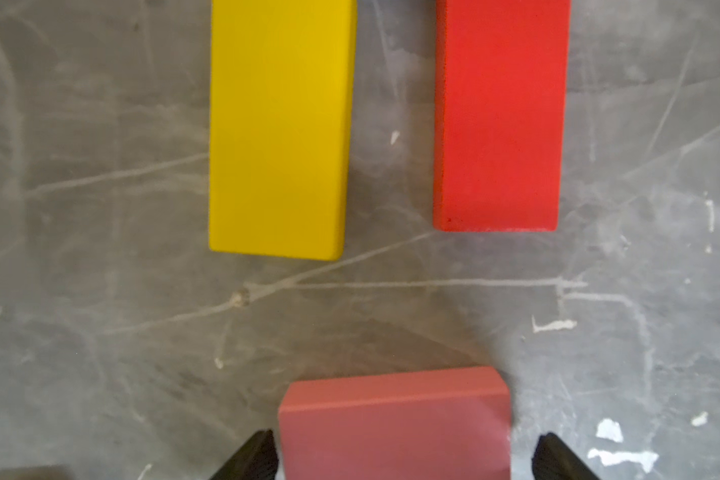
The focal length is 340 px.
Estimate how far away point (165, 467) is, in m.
0.100
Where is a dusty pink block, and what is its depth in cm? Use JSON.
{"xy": [394, 438], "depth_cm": 8.8}
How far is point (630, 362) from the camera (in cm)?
10.6
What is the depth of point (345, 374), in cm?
10.0
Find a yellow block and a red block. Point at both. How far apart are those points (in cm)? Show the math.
Yellow block: at (279, 112), depth ≈ 7.6 cm
Red block: at (501, 99), depth ≈ 7.9 cm
Gap in the image plane ≈ 5.1 cm
Depth gap = 7.9 − 7.6 = 0.3 cm
Straight-line distance = √(gap in the image plane² + depth gap²) = √(5.1² + 0.3²) = 5.1 cm
